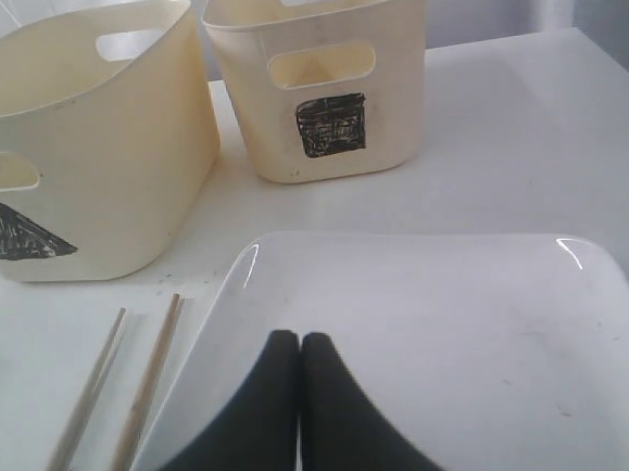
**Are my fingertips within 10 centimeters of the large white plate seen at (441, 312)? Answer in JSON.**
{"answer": false}

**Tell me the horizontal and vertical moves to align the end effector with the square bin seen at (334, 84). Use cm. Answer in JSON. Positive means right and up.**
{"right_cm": 3.1, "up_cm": 3.0}

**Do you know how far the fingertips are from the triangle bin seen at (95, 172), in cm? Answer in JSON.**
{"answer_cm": 28.0}

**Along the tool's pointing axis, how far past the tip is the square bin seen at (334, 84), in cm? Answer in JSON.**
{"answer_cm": 31.3}

